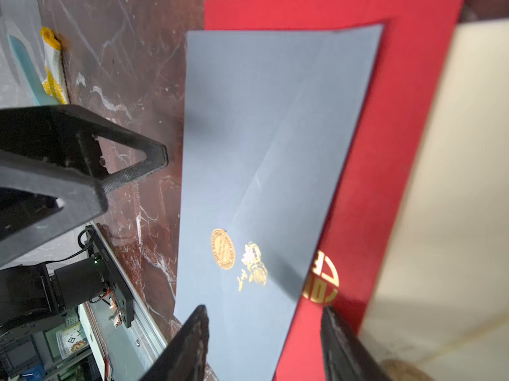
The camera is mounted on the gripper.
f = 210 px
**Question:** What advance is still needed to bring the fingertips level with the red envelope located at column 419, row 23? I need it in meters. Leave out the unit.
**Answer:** 0.010

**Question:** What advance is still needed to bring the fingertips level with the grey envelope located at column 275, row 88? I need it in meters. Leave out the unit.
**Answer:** 0.039

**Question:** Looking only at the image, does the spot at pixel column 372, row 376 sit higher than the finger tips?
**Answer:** no

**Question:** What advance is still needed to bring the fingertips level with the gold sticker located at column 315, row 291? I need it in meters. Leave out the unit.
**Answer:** 0.006

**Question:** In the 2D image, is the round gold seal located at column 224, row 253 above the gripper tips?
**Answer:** yes

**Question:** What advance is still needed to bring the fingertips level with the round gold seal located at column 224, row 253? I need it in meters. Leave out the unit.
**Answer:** 0.045

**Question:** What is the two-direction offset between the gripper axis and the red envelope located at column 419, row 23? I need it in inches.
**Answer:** 1.7 right, then 4.0 up

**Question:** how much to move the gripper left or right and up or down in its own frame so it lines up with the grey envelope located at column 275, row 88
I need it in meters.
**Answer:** 0.004 right, then 0.084 up

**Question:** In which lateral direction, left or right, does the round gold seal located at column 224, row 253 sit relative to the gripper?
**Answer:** left

